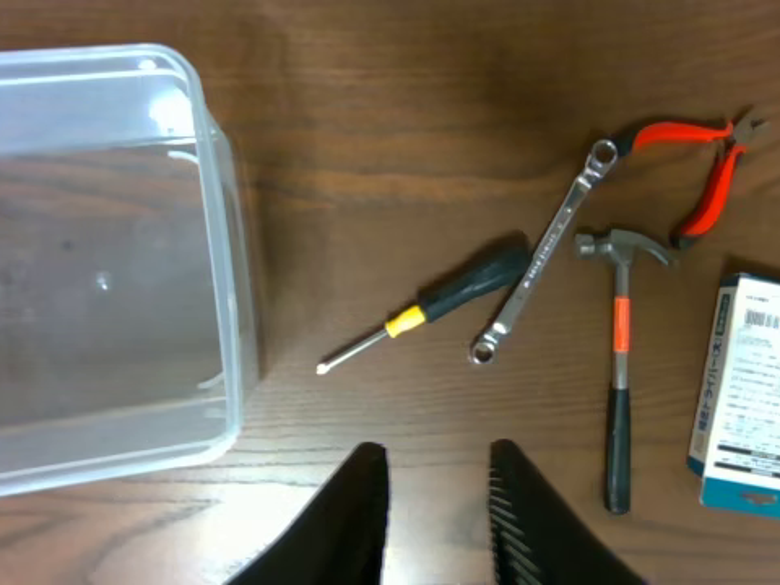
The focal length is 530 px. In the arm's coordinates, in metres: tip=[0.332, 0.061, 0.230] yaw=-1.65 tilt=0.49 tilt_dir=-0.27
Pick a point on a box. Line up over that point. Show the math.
Box: at (767, 382)
Going straight down, the gripper lands at: (391, 363)
Gap right in the image ≈ 0.241 m
Gap up in the image ≈ -0.012 m
Image right, in the arm's axes = (cos(yaw), sin(yaw)) = (cos(-1.65), sin(-1.65)) = (-0.079, -0.997)
Image up, in the arm's axes = (-sin(yaw), cos(yaw)) = (0.997, -0.079)
Move = gap right · image right + gap up · image up = 0.241 · (-0.079, -0.997) + (-0.012) · (0.997, -0.079) = (-0.031, -0.239) m
Target = tip + move = (0.332, 0.061) + (-0.031, -0.239) = (0.301, -0.178) m
Length of the move = √((-0.031)² + (-0.239)²) = 0.241 m
Lined up before moving (within 0.02 m)? 0.241 ≥ 0.02, so no
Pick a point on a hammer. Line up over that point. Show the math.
Hammer: at (619, 242)
Going straight down, the gripper lands at: (391, 363)
Gap right in the image ≈ 0.145 m
Gap up in the image ≈ 0.078 m
Image right, in the arm's axes = (cos(yaw), sin(yaw)) = (cos(-1.65), sin(-1.65)) = (-0.079, -0.997)
Image up, in the arm's axes = (-sin(yaw), cos(yaw)) = (0.997, -0.079)
Move = gap right · image right + gap up · image up = 0.145 · (-0.079, -0.997) + 0.078 · (0.997, -0.079) = (0.066, -0.151) m
Target = tip + move = (0.332, 0.061) + (0.066, -0.151) = (0.398, -0.090) m
Length of the move = √(0.066² + (-0.151)²) = 0.165 m
Lined up before moving (within 0.02 m)? 0.165 ≥ 0.02, so no
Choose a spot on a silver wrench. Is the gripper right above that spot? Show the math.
Silver wrench: at (602, 160)
Going straight down, the gripper lands at: (391, 363)
Gap right in the image ≈ 0.135 m
Gap up in the image ≈ 0.132 m
Image right, in the arm's axes = (cos(yaw), sin(yaw)) = (cos(-1.65), sin(-1.65)) = (-0.079, -0.997)
Image up, in the arm's axes = (-sin(yaw), cos(yaw)) = (0.997, -0.079)
Move = gap right · image right + gap up · image up = 0.135 · (-0.079, -0.997) + 0.132 · (0.997, -0.079) = (0.121, -0.145) m
Target = tip + move = (0.332, 0.061) + (0.121, -0.145) = (0.453, -0.084) m
Length of the move = √(0.121² + (-0.145)²) = 0.189 m
Lined up (within 0.02 m)? 0.189 ≥ 0.02, so no
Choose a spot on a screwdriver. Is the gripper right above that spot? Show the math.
Screwdriver: at (496, 267)
Going straight down, the gripper lands at: (391, 363)
Gap right in the image ≈ 0.063 m
Gap up in the image ≈ 0.060 m
Image right, in the arm's axes = (cos(yaw), sin(yaw)) = (cos(-1.65), sin(-1.65)) = (-0.079, -0.997)
Image up, in the arm's axes = (-sin(yaw), cos(yaw)) = (0.997, -0.079)
Move = gap right · image right + gap up · image up = 0.063 · (-0.079, -0.997) + 0.060 · (0.997, -0.079) = (0.055, -0.068) m
Target = tip + move = (0.332, 0.061) + (0.055, -0.068) = (0.387, -0.007) m
Length of the move = √(0.055² + (-0.068)²) = 0.087 m
Lined up (within 0.02 m)? 0.087 ≥ 0.02, so no
